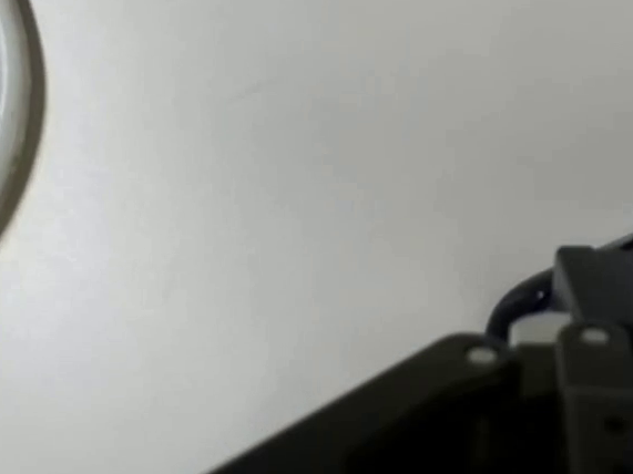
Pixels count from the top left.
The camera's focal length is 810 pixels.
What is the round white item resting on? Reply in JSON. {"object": "round white item", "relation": "on", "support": "white surface"}
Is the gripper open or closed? It's hard to tell, since only part of the dark gripper is in view.
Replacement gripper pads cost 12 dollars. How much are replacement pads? 12 dollars
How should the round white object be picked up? Grip it gently by its rim and keep it level in case it holds something.
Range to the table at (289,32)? 21.5 centimetres
